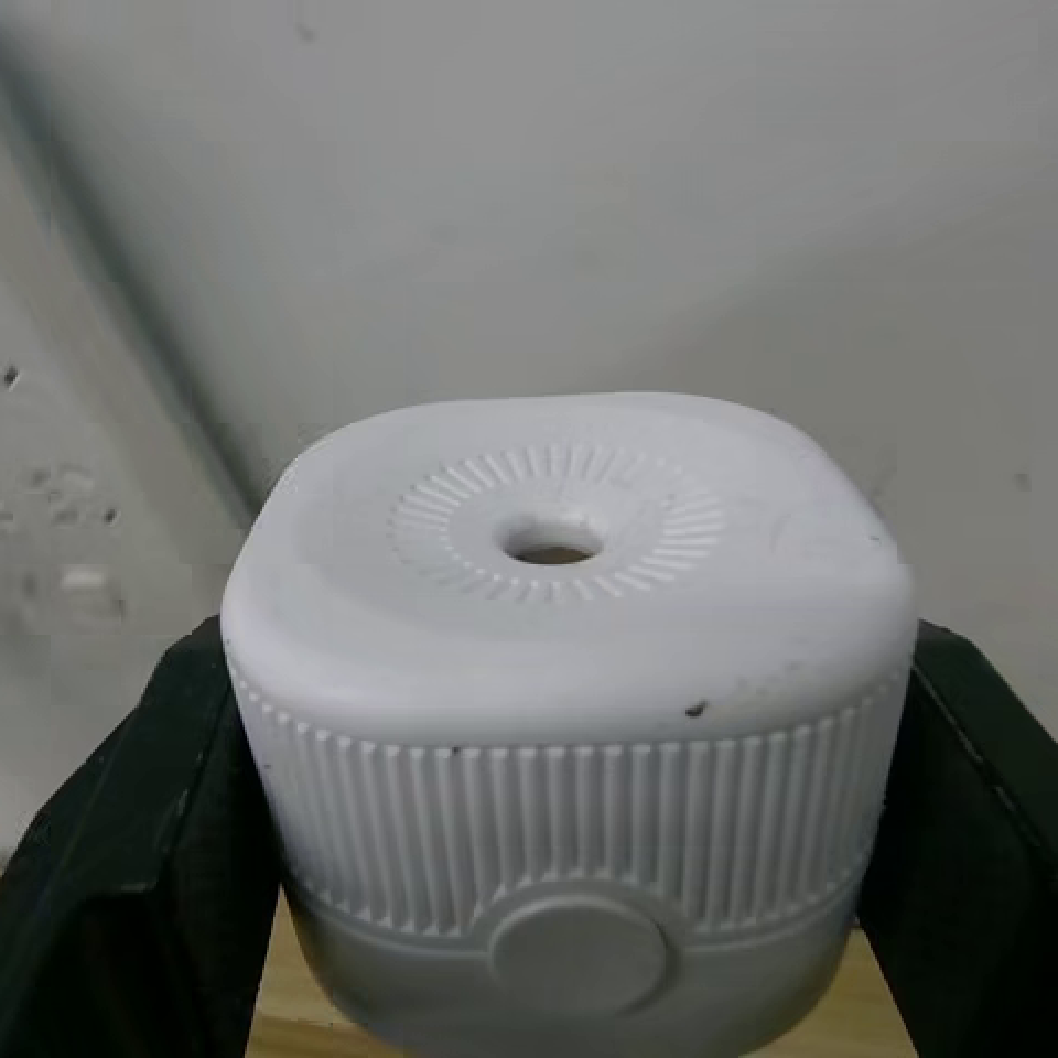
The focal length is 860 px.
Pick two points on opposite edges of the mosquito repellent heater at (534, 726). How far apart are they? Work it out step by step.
Physical size ≈ 4.9 cm
Edge pixels: (245, 726), (895, 726)
Size in pixels = 895 - 245 = 650 px
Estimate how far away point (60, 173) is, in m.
0.183
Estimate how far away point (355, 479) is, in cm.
8.5
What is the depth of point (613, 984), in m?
0.064
